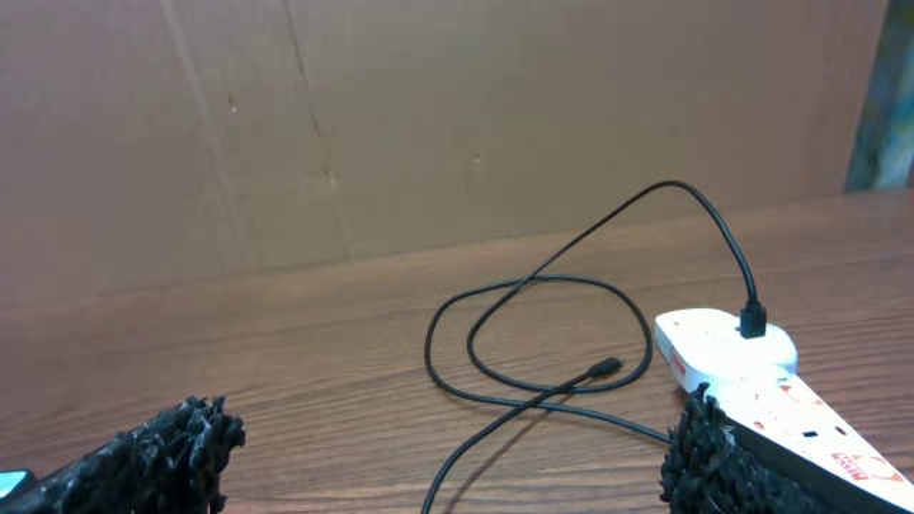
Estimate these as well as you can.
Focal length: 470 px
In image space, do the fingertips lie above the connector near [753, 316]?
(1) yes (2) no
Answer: (2) no
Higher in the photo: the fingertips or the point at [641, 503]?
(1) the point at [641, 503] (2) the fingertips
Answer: (2) the fingertips
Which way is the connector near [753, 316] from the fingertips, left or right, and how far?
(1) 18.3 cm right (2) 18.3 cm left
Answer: (1) 18.3 cm right
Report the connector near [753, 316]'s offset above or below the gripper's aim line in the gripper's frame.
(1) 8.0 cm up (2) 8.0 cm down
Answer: (2) 8.0 cm down
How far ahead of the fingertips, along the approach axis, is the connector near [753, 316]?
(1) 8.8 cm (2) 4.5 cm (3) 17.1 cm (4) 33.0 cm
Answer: (3) 17.1 cm
